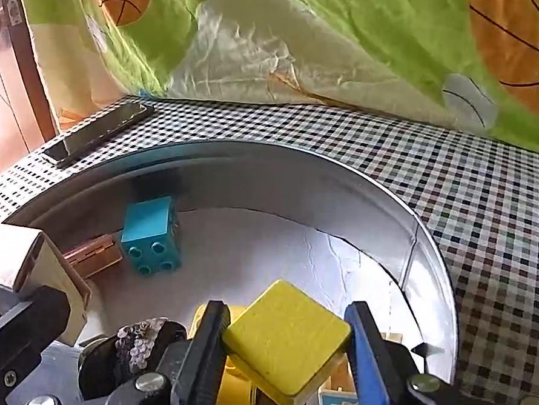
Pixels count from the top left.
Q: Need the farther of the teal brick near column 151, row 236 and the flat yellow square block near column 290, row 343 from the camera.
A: teal brick
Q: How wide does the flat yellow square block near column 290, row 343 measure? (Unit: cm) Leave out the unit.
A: 3.2
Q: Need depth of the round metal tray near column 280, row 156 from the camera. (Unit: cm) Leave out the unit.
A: 23.3
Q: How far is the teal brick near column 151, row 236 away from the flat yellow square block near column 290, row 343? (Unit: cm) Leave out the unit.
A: 14.3
